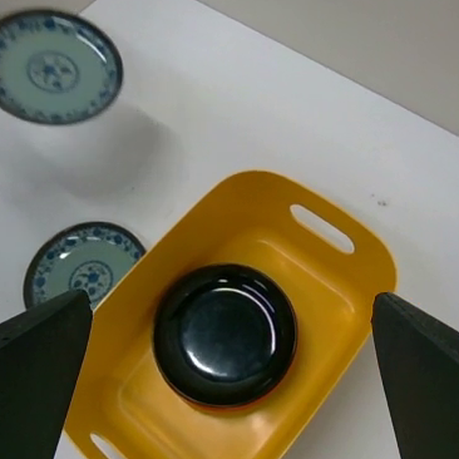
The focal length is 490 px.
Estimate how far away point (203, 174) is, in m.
0.64
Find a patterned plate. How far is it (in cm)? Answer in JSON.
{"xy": [54, 63], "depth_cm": 53.8}
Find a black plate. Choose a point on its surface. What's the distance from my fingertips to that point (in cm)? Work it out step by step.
Where the fingertips would meet: at (228, 301), depth ≈ 14.9 cm
Black plate: at (225, 326), depth ≈ 51.4 cm
Ahead = object depth - fingertip depth = 51.4 - 14.9 = 36.5 cm
Right of the fingertips ≈ -1.8 cm
Down from the fingertips ≈ 7.3 cm
Total distance = sqrt(ahead^2 + right^2 + down^2) = sqrt(36.5^2 + (-1.8)^2 + 7.3^2) = 37.3 cm
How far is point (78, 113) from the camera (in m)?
0.52
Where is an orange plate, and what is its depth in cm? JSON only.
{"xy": [205, 458], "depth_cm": 49.7}
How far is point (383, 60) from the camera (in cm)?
63.3
